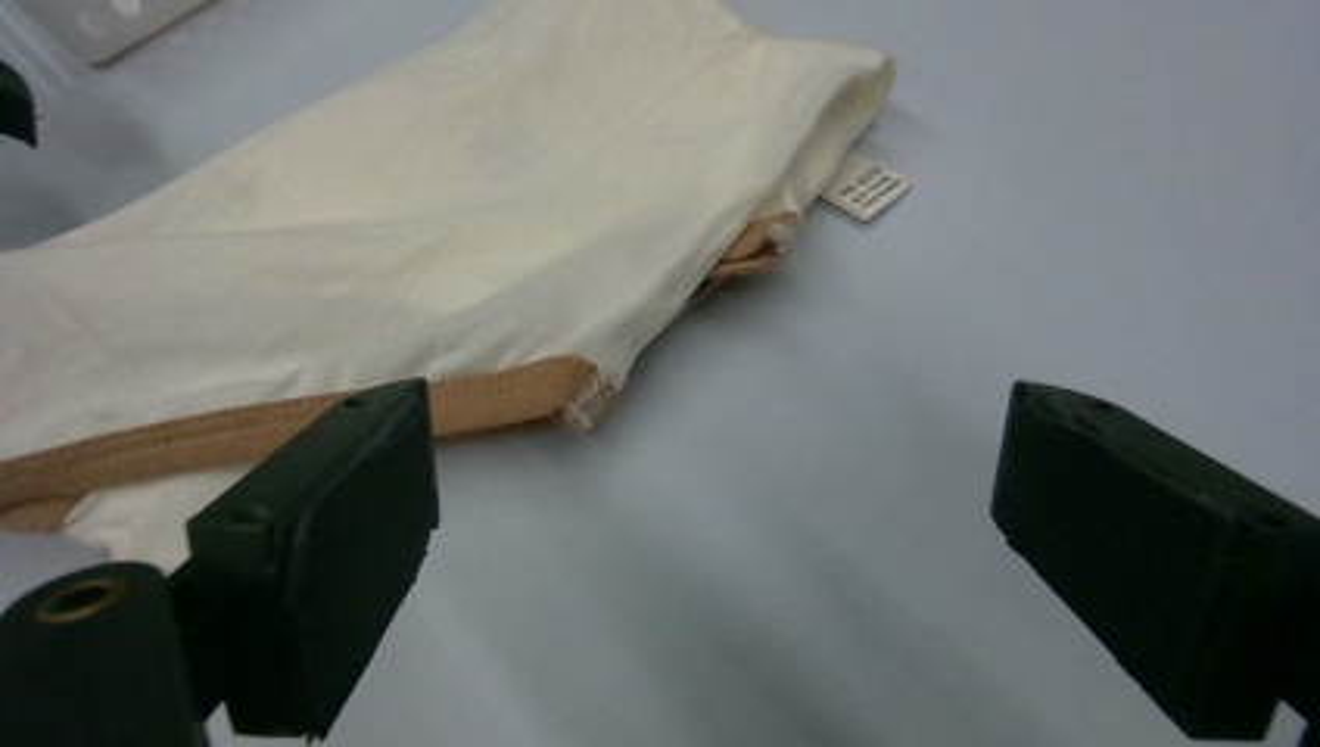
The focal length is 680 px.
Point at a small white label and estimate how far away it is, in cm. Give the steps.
Location: (870, 188)
Endpoints: (838, 175), (891, 201)
Apparent size = sqrt((891 - 838)^2 + (201 - 175)^2) = 59 px
Actual size ≈ 1.6 cm
Depth = focal length * actual size / apparent size = 680 * 1.6 / 59 = 18.4 cm
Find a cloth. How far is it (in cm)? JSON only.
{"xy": [437, 203], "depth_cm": 19.8}
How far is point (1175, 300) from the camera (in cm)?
15.2
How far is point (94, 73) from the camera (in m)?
0.265
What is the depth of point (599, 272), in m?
0.160
